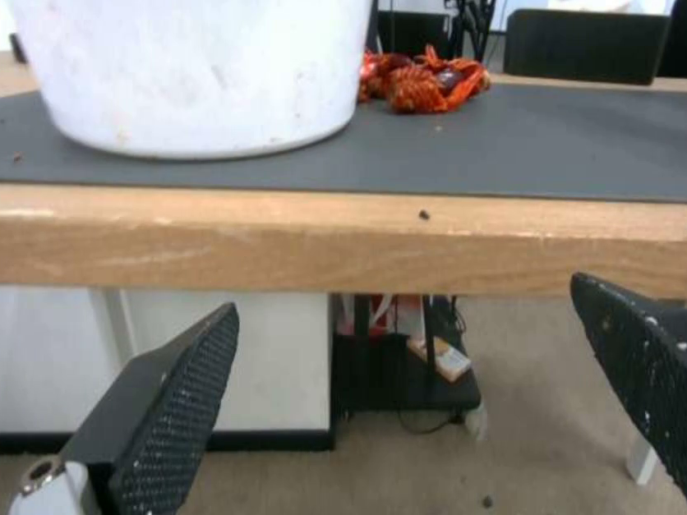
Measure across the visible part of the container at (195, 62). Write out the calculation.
Real span ≈ 16.6 cm
Edge pixels: (30, 62), (360, 62)
Span in the image = 360 - 30 = 330 px
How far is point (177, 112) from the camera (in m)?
0.183
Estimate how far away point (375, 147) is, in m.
0.238
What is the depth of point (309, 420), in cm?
103.6
